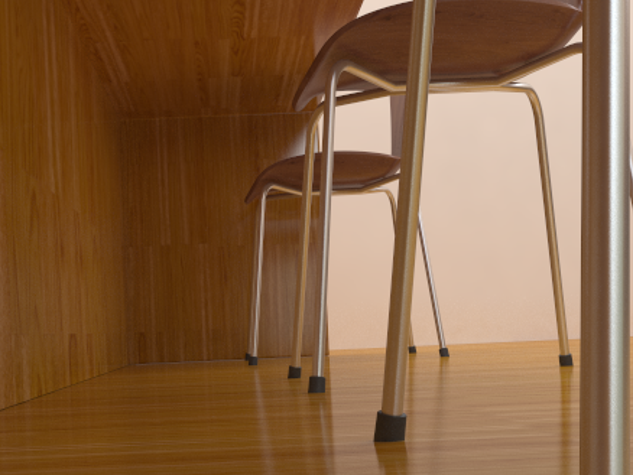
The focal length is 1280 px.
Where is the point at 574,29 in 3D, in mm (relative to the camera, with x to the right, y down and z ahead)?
(275, -222, 1415)

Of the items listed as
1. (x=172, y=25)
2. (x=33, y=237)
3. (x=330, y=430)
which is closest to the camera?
(x=330, y=430)

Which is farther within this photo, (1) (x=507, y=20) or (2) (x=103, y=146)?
(2) (x=103, y=146)

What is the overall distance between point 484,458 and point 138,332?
7.58 feet

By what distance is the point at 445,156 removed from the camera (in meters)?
3.72

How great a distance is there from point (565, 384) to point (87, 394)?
1.78 feet

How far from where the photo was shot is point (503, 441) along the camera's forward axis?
69 cm

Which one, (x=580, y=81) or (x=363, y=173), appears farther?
(x=580, y=81)

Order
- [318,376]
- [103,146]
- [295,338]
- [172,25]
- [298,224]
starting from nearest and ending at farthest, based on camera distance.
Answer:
[318,376] < [295,338] < [172,25] < [103,146] < [298,224]

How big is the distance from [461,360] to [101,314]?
0.63 meters

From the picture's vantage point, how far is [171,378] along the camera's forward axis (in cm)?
185

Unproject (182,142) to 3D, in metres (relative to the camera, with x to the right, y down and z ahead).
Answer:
(-0.30, -0.22, 2.90)

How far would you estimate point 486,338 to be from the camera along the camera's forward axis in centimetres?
369

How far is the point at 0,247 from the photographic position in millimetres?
1240

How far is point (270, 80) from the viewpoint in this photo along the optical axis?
8.36ft

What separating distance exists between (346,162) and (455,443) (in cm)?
179

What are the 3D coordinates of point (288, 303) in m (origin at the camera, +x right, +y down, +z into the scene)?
(-0.06, 0.15, 2.89)

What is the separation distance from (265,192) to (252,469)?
1888 mm

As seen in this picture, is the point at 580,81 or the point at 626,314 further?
the point at 580,81

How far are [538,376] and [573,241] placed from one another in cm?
234

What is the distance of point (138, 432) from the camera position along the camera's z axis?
85 cm

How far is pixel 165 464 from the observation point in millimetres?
635

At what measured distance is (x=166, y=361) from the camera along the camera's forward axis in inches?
113
